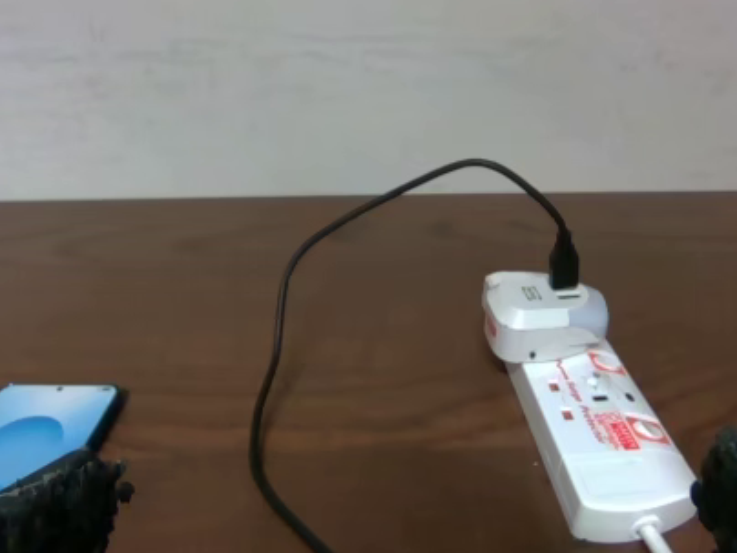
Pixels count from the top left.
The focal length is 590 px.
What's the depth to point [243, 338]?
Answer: Its depth is about 16.1 inches.
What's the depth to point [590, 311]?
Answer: Its depth is about 13.3 inches.
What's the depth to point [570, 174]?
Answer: Its depth is about 24.5 inches.
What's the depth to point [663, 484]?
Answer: Its depth is about 10.5 inches.
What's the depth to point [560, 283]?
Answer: Its depth is about 13.6 inches.
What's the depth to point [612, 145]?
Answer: Its depth is about 23.9 inches.
